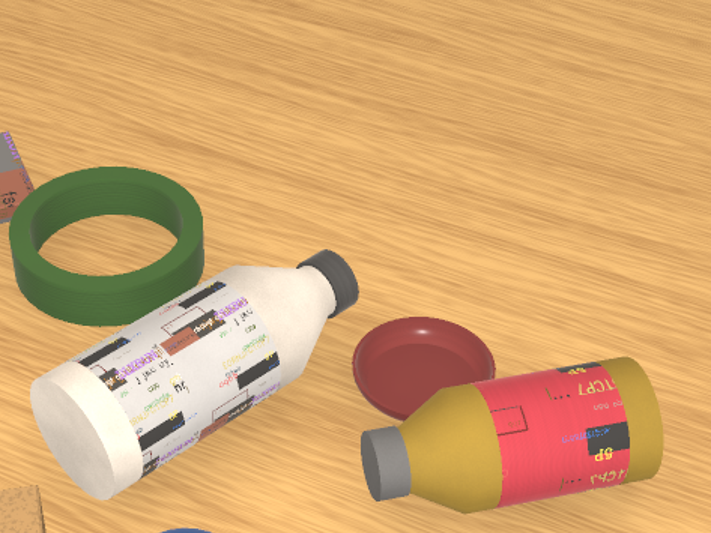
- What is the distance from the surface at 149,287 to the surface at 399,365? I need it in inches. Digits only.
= 4.9
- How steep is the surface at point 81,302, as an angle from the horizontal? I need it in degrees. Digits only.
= 90
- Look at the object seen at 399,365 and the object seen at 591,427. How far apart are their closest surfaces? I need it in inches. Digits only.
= 0.3
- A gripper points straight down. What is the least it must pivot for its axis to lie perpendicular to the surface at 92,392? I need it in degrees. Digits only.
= 14
